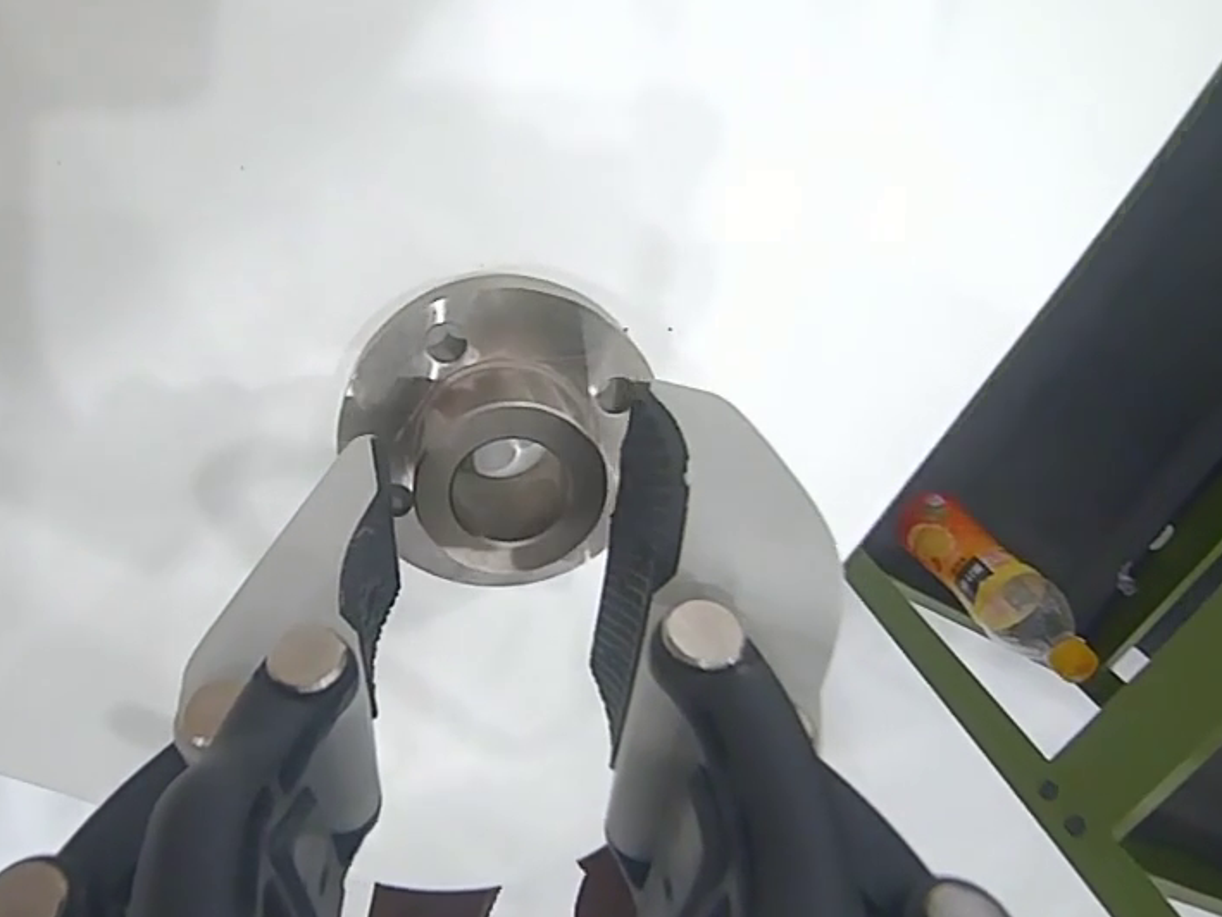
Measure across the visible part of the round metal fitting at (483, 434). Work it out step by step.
True size ≈ 4.8 cm
Edges: (445, 576), (526, 278)
Apparent size = √((526 − 445)² + (576 − 278)²) = 309 px
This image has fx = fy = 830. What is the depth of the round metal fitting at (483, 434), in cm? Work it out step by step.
Distance from the camera = focal length × true size / apparent size = 830 × 4.8 / 309 = 12.9 cm
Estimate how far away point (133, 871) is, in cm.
7.2
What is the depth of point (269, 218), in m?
0.128
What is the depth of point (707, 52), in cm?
12.1
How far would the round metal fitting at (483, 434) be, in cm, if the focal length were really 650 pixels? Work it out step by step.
Distance from the camera = focal length × true size / apparent size = 650 × 4.8 / 309 = 10.1 cm
